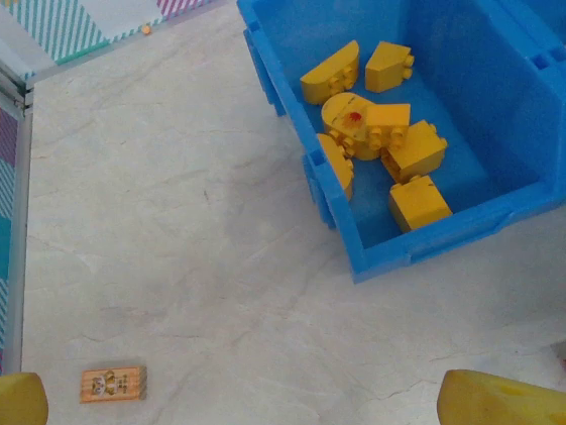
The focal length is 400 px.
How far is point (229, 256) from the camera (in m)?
0.37
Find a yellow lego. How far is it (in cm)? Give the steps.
Position in the image: (336, 75)
Opposite edges: (305, 97), (358, 59)
Span in the image = √((358 − 305)² + (97 − 59)²) = 65 px
Physical span ≈ 6.0 cm
Depth = focal length × physical span / span in the image = 400 × 6.0 / 65 = 36.9 cm
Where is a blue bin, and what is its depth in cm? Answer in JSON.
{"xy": [488, 81], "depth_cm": 28.0}
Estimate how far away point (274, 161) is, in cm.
39.5
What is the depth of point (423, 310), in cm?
31.1
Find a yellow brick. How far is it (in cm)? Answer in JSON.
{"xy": [417, 204], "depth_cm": 30.5}
